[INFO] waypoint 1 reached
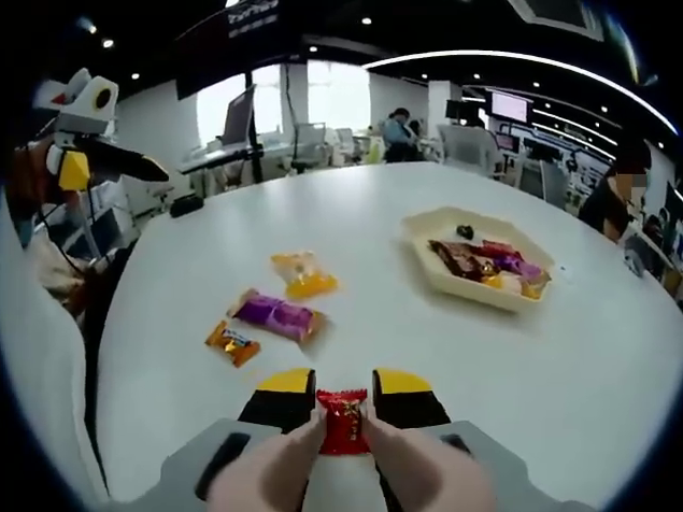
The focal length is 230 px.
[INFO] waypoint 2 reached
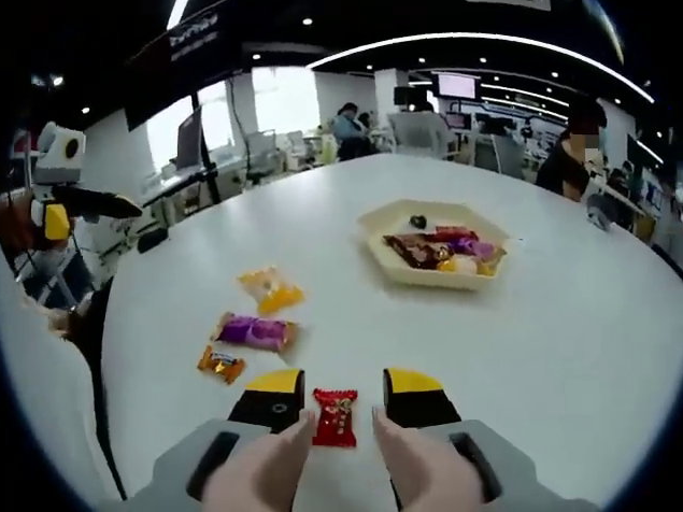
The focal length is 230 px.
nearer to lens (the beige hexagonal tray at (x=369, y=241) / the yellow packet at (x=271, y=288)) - The yellow packet.
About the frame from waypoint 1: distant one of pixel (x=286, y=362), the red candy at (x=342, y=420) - Pixel (x=286, y=362).
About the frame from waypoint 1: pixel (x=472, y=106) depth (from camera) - 2.53 metres.
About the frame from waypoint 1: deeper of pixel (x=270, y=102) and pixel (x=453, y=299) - Pixel (x=270, y=102).
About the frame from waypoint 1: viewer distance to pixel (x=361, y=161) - 4.23 metres.
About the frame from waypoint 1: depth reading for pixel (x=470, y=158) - 1.47 metres.
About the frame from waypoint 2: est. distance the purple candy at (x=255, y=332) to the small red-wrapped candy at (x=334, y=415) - 0.10 metres.
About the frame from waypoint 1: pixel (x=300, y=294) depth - 0.21 metres.
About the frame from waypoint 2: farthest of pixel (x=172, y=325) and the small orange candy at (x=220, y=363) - Pixel (x=172, y=325).
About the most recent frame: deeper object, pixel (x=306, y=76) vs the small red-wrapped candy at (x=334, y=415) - Pixel (x=306, y=76).
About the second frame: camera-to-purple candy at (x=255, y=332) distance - 0.18 metres.
